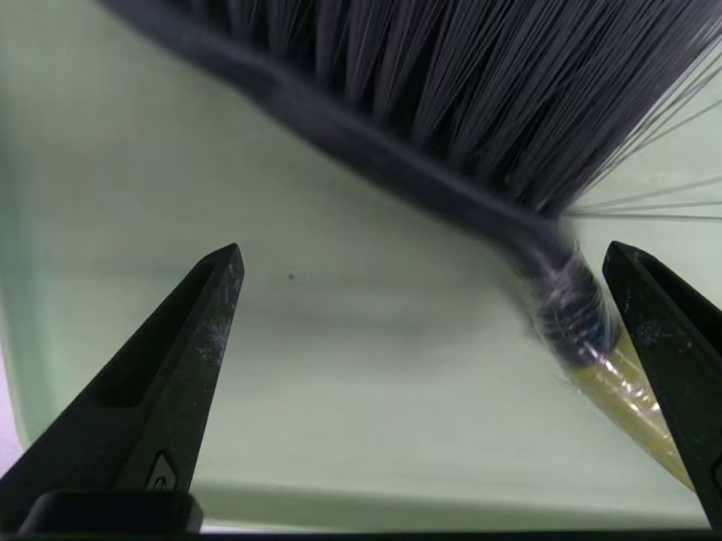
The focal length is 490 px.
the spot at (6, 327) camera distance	6.6in
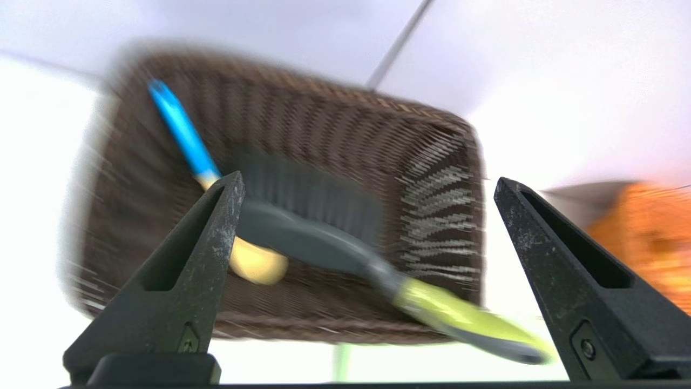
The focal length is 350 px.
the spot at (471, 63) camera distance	10.2in
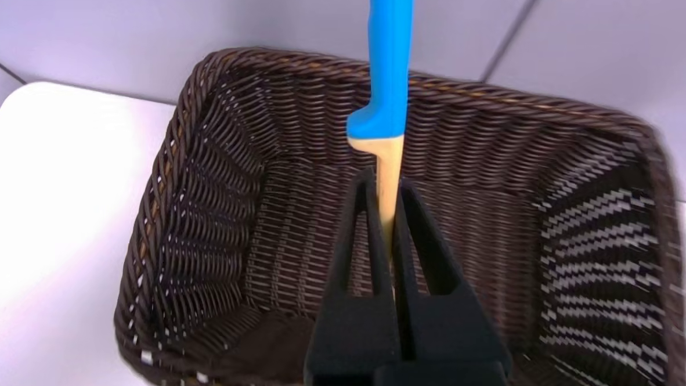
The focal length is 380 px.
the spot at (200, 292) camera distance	9.5in
